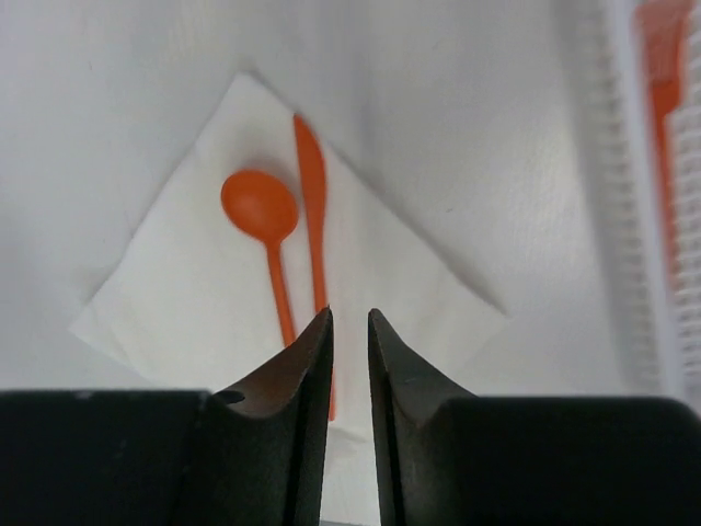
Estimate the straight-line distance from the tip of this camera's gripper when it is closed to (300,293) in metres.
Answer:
0.120

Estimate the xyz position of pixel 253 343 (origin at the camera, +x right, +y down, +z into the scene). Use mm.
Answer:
(-67, 56, 289)

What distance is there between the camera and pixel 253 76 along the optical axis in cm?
22.6

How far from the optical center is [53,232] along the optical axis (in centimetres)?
28.6

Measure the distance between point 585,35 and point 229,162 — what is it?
0.187 metres

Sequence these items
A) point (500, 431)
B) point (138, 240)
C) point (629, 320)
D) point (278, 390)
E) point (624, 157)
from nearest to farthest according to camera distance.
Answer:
point (500, 431) < point (278, 390) < point (624, 157) < point (629, 320) < point (138, 240)

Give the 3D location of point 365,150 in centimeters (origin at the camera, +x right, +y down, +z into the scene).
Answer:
(0.6, -5.8, 22.7)

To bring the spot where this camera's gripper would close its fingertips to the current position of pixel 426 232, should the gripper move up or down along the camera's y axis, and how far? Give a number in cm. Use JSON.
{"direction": "up", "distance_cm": 3.2}

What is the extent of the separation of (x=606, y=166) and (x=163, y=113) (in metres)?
0.235

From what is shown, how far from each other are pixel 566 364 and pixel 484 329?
5.4 centimetres

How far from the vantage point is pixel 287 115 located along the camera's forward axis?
0.229 meters

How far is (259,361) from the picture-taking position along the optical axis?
0.966 feet

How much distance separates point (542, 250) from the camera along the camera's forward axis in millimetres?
229

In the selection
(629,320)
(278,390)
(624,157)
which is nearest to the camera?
(278,390)

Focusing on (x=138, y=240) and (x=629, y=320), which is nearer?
(x=629, y=320)

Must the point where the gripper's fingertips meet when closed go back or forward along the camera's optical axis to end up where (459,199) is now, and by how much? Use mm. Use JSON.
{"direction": "forward", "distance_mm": 78}

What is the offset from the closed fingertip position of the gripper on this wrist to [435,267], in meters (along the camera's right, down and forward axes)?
(0.047, -0.013, 0.092)

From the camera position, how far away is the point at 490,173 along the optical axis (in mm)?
220

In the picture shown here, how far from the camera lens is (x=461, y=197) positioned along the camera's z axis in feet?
0.743

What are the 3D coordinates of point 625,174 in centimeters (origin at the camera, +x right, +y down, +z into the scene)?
(13.2, -4.1, 20.7)

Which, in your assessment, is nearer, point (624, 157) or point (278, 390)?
point (278, 390)

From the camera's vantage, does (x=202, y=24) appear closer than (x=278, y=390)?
No

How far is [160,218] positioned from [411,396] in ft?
0.767

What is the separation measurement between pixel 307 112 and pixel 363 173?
0.043 m

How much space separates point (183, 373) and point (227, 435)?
0.297 metres

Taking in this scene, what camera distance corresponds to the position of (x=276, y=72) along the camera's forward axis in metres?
0.224

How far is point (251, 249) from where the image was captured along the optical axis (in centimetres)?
26.3
